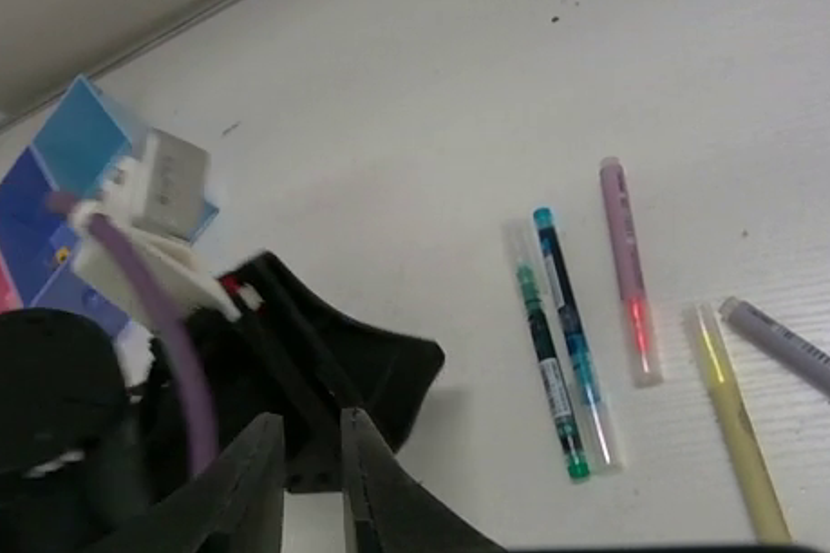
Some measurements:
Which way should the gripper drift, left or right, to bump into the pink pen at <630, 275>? right
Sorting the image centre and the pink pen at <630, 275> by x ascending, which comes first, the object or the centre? the centre
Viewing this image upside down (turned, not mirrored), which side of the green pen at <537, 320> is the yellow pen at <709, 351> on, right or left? left
